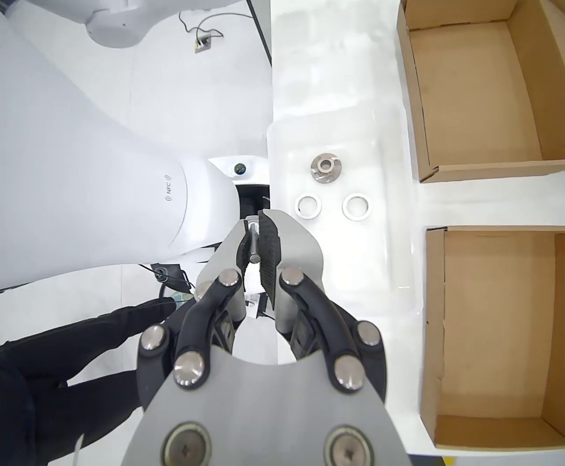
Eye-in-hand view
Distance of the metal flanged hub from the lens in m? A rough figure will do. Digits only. 0.39
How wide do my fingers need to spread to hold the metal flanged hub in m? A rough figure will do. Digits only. 0.06
